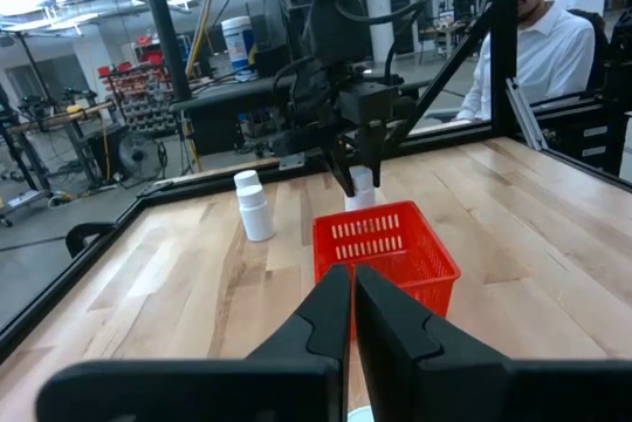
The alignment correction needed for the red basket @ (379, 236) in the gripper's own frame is 58 mm to the right and 109 mm down.
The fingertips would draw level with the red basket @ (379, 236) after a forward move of 288 mm.
